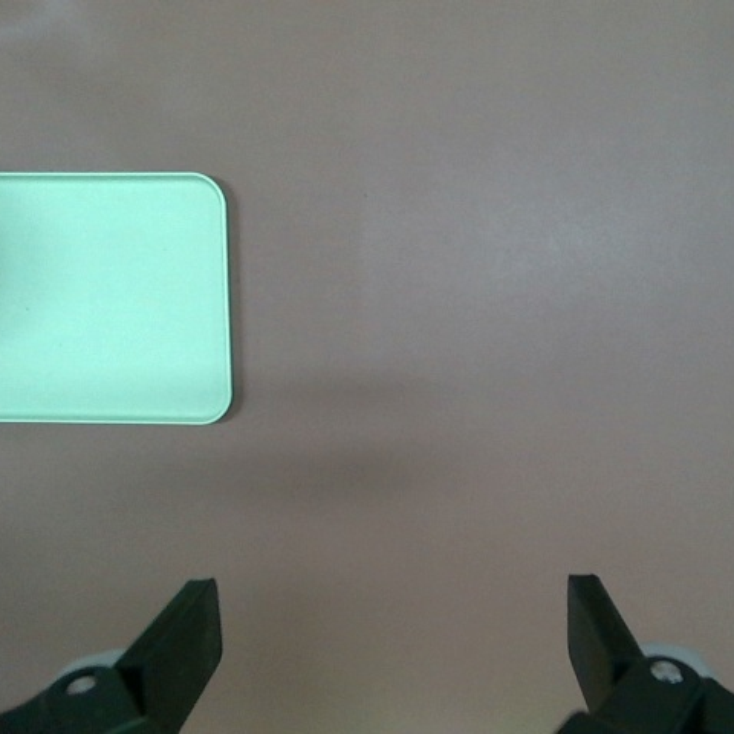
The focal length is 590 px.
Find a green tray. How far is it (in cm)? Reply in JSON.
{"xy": [84, 282], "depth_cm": 62.9}
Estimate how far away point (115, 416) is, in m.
0.65
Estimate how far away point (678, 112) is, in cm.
59.7
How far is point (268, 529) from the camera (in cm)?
66.2
